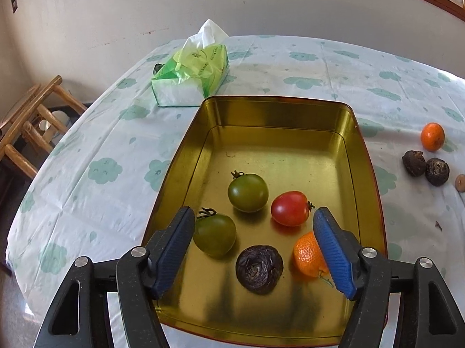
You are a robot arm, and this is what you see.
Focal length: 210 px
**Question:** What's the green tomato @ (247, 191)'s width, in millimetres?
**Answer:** 36 mm, roughly.

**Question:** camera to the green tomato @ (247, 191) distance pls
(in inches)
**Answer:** Looks like 7.1 in.

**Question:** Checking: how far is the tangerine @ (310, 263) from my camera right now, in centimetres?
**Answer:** The depth is 13.3 cm.

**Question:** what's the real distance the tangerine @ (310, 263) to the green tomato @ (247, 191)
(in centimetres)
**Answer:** The distance is about 7.9 cm.

